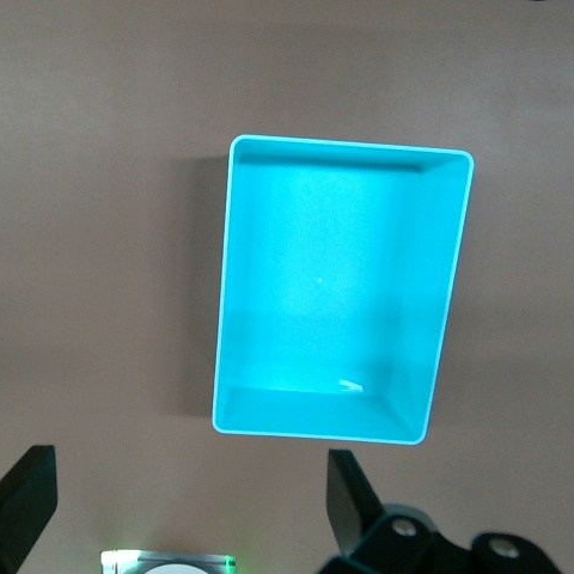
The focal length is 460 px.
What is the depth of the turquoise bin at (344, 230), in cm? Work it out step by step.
Actual size ≈ 25.8 cm
Edge pixels: (222, 282), (448, 299)
Size in the image = sqrt((448 - 222)^2 + (299 - 282)^2) = 227 px
Distance = focal length * actual size / size in the image = 460 * 25.8 / 227 = 52.3 cm
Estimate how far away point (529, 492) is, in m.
0.634
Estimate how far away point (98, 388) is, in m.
0.609
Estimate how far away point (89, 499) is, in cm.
64.7
